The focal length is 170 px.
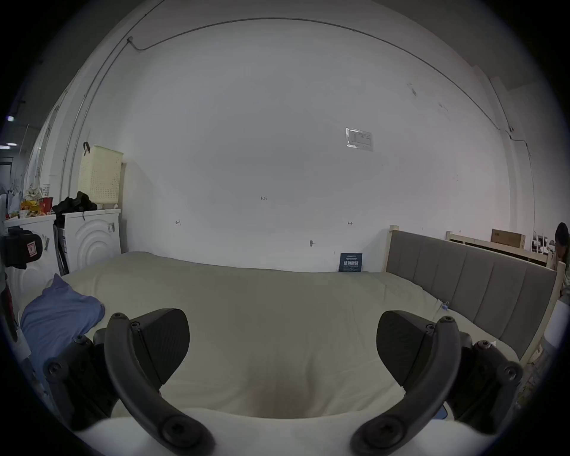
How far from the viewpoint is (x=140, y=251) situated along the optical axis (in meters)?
1.050

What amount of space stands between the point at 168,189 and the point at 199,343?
3.765ft

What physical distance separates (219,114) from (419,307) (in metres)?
1.690

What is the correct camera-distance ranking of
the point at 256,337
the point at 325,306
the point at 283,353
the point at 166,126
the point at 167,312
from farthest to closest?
the point at 166,126 → the point at 325,306 → the point at 256,337 → the point at 283,353 → the point at 167,312

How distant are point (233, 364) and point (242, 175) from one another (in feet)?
3.432

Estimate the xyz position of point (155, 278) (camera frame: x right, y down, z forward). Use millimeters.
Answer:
(-681, 264, 688)

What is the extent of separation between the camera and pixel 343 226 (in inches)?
44.79

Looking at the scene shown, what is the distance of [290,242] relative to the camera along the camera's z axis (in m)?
1.138

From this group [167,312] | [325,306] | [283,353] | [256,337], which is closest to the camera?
[167,312]

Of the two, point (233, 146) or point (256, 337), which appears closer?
point (256, 337)

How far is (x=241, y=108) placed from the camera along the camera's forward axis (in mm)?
1029

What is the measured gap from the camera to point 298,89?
102.1 centimetres

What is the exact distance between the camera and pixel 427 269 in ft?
2.184

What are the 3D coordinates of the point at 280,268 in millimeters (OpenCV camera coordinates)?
(-29, 278, 1150)

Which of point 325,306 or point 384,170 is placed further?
point 384,170

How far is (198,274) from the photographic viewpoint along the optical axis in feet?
2.831

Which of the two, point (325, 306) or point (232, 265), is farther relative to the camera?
point (232, 265)

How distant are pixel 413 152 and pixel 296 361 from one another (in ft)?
5.424

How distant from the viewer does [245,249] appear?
1.133 metres

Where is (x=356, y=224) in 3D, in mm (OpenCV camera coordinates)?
(511, -30, 1138)

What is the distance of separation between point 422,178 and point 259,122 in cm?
141.9

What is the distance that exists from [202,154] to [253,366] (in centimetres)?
125.8

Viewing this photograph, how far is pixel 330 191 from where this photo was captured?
3.651 ft
